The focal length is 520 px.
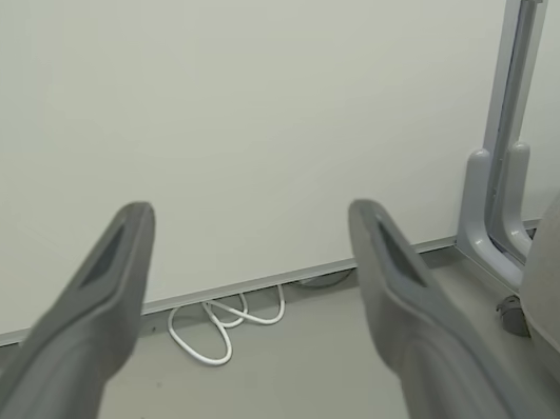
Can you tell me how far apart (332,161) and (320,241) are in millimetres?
140

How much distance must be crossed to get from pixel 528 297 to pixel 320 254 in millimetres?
309

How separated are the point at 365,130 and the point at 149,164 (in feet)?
1.041

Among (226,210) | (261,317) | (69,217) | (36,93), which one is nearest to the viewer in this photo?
(36,93)

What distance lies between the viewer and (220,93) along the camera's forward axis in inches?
26.28

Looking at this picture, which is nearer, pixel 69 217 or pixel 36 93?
pixel 36 93

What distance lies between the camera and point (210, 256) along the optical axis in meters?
0.784

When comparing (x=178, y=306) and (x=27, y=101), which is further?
(x=178, y=306)

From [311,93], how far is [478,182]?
0.355 meters

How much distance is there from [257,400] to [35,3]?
578 millimetres

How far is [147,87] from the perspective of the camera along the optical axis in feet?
2.081

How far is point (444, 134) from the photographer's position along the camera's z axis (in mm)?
813

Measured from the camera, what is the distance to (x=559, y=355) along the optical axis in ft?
2.111

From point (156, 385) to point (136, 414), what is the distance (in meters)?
0.051

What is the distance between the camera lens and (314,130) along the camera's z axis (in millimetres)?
737

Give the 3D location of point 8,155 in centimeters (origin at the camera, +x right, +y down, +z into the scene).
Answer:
(-33.3, -6.7, 62.1)

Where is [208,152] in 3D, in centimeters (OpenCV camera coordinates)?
(-9.7, -8.0, 70.2)

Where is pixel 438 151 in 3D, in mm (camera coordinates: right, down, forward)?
(253, -95, 823)

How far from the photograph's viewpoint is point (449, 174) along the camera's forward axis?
854 mm

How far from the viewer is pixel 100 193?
2.238 feet

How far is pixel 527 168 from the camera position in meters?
0.899

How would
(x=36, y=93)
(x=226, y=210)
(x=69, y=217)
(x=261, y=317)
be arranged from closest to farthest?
(x=36, y=93) → (x=69, y=217) → (x=226, y=210) → (x=261, y=317)

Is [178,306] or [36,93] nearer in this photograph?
[36,93]
